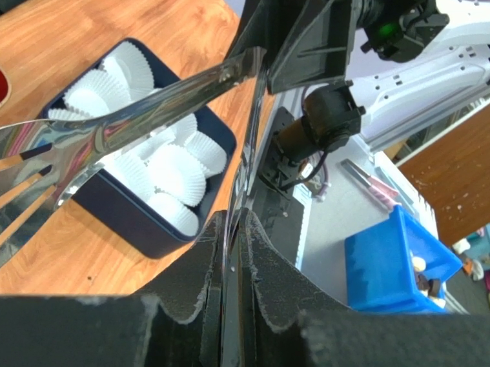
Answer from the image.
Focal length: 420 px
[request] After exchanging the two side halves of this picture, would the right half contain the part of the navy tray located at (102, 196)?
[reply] Yes
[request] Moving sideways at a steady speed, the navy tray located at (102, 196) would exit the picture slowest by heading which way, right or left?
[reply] Right
